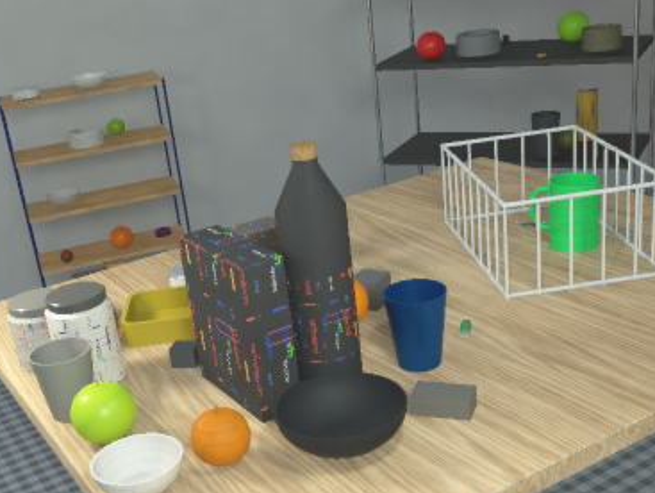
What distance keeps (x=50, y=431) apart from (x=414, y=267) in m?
0.661

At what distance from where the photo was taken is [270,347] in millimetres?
1110

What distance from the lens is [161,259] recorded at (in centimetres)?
172.2

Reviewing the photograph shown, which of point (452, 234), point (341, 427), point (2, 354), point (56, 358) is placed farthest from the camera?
point (452, 234)

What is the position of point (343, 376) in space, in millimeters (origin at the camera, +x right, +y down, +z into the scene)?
(20, 156, 1130)

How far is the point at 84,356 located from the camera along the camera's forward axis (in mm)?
1161

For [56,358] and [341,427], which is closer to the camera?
[341,427]

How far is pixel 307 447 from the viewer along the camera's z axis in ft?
3.306

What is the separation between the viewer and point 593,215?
5.005 feet

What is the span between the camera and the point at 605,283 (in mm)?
1408

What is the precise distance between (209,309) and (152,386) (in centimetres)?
16.1

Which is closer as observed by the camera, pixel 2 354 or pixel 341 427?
pixel 341 427

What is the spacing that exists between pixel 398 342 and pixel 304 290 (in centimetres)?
15.2

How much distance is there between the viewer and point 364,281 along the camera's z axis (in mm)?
1400

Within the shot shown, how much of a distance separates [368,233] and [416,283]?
50.2 centimetres

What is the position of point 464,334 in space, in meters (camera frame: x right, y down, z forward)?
(0.188, 0.121, 1.286)

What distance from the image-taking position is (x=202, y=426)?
40.47 inches
